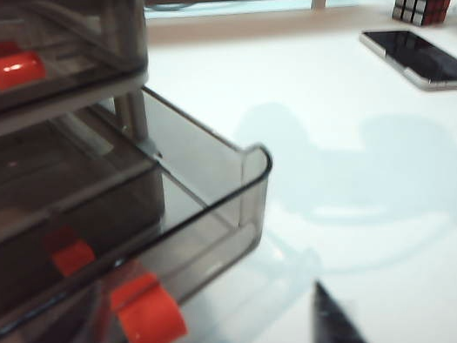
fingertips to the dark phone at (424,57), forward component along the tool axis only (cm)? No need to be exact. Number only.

39

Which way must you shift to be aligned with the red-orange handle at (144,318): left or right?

left

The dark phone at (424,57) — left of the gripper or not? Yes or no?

No.

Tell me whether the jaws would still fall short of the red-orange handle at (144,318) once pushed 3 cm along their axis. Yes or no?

No.

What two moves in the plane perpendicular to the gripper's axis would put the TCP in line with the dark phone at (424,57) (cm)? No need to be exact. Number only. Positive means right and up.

[21, -6]

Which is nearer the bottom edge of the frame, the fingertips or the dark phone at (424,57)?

The fingertips.

